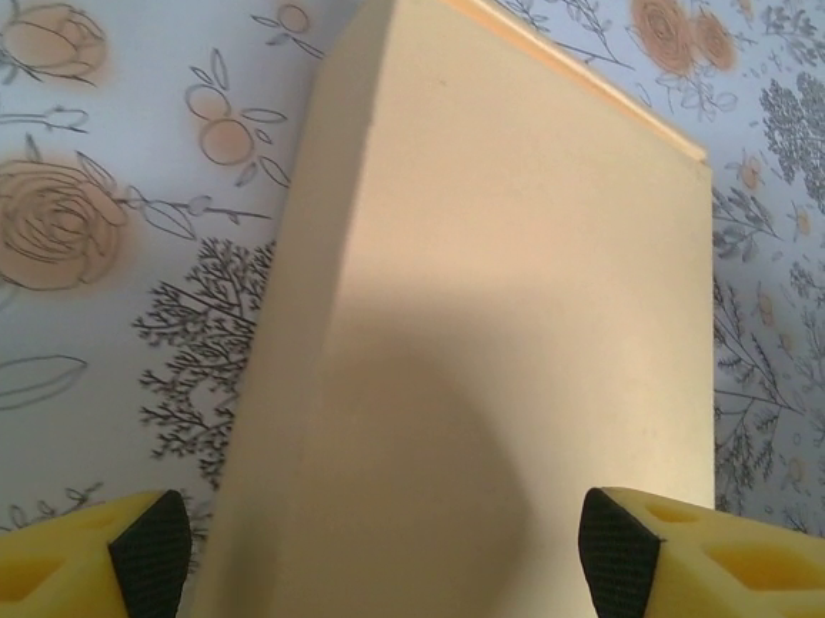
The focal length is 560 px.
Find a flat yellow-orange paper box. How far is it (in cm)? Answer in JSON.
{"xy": [483, 327], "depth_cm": 10.3}
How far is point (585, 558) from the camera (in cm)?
9.3
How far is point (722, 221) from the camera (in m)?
0.235
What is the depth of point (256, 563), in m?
0.087
